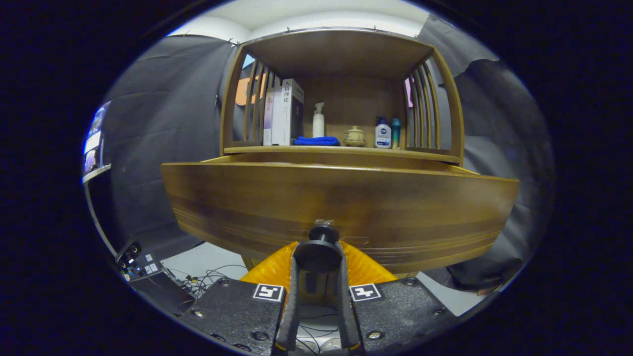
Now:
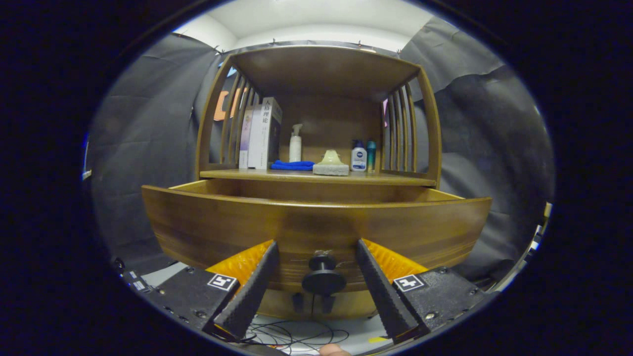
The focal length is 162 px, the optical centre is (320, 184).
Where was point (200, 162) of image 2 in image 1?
[224, 141]
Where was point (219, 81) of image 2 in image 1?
[236, 68]
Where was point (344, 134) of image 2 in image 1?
[368, 112]
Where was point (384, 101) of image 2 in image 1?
[406, 79]
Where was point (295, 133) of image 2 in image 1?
[318, 111]
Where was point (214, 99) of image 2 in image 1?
[233, 85]
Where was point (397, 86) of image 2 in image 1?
[416, 65]
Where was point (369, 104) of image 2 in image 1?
[390, 83]
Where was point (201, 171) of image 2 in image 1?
[224, 148]
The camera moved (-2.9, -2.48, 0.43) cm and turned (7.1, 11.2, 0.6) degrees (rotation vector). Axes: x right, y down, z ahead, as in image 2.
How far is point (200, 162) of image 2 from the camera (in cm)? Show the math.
Match in image 1: (224, 141)
Lens distortion: too large to triangulate
Depth ≈ 28.4 cm
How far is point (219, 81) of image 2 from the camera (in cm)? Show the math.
Match in image 1: (236, 68)
Lens distortion: too large to triangulate
Depth ≈ 27.1 cm
